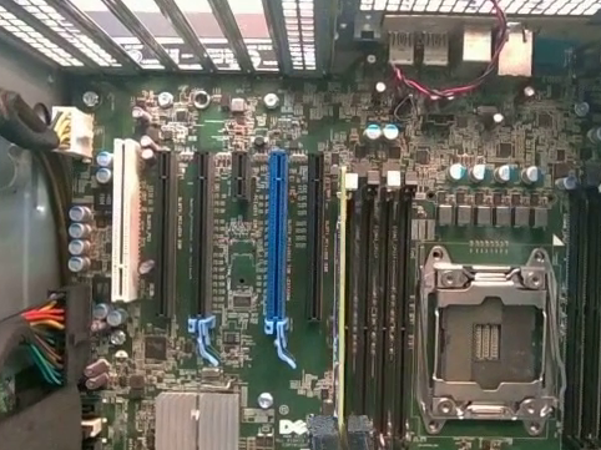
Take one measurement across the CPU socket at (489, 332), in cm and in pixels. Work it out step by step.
Real size ≈ 8.4 cm
Endpoints: (488, 418), (490, 265)
Apparent size = √((490 - 488)² + (418 - 265)²) = 153 px
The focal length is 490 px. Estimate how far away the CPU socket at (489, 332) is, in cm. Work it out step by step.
Depth = focal length · real size / apparent size = 490 · 8.4 / 153 = 26.9 cm
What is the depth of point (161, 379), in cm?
27.3
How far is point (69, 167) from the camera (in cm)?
26.7
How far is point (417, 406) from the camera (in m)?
0.27
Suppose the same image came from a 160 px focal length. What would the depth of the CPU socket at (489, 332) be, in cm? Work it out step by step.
Depth = focal length · real size / apparent size = 160 · 8.4 / 153 = 8.8 cm
